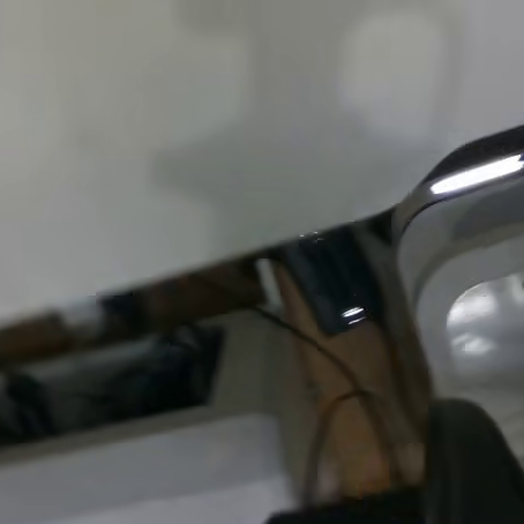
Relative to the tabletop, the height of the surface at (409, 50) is 0.000 m.
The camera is 0.415 m above the tabletop.
